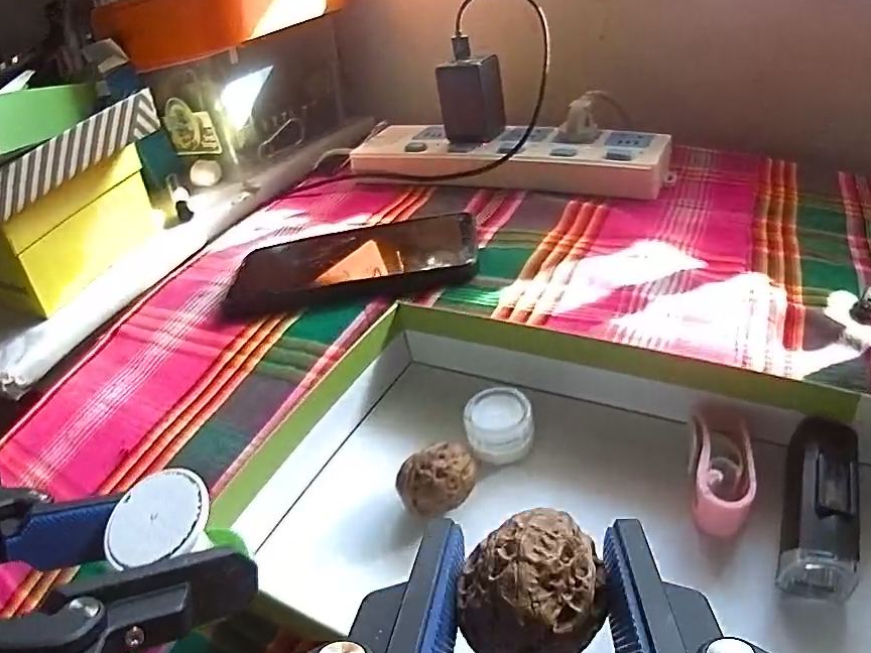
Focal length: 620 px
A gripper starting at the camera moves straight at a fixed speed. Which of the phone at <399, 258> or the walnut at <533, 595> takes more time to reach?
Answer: the phone
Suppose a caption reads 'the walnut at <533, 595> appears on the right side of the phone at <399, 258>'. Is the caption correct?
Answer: yes
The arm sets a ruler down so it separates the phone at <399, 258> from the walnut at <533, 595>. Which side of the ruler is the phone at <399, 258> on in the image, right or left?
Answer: left
